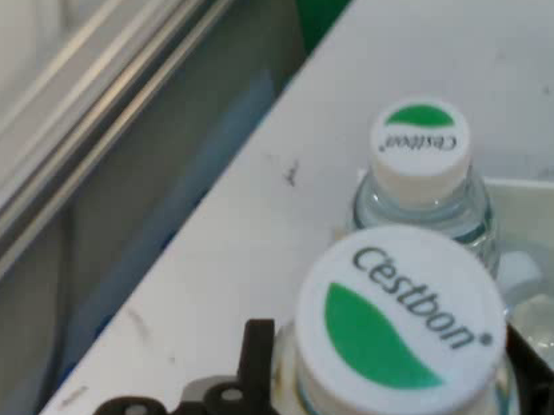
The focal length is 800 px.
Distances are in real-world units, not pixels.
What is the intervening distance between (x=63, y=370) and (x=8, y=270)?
0.985 feet

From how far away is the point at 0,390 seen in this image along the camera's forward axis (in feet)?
2.464

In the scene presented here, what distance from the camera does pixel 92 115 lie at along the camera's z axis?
0.573 meters

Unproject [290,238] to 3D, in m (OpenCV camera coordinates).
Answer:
(0.008, 0.018, 0.473)

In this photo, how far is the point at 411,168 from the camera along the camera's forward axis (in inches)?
10.32

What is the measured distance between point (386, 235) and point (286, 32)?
808mm

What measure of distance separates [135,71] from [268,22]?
1.082 feet

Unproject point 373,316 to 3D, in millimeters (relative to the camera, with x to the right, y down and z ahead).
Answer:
(17, 20, 146)

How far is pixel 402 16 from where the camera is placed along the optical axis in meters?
0.546

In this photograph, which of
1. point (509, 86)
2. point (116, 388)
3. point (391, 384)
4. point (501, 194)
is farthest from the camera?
point (509, 86)

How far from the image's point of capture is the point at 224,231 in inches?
19.02

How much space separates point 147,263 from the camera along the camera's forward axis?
0.894m

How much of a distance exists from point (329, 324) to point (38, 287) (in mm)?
626

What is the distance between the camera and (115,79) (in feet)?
1.908

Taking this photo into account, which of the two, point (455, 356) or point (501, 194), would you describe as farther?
point (501, 194)

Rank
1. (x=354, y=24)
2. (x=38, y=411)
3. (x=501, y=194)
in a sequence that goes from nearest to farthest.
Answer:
1. (x=501, y=194)
2. (x=354, y=24)
3. (x=38, y=411)

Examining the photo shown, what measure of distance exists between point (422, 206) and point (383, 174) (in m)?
0.018

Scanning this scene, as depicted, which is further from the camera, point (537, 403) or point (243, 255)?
point (243, 255)

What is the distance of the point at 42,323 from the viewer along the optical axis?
762 millimetres

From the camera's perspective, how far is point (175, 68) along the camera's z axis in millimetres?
629

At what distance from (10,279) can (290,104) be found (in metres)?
0.315

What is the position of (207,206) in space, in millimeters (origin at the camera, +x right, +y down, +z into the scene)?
(-43, -1, 495)

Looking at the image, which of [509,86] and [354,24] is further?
[354,24]
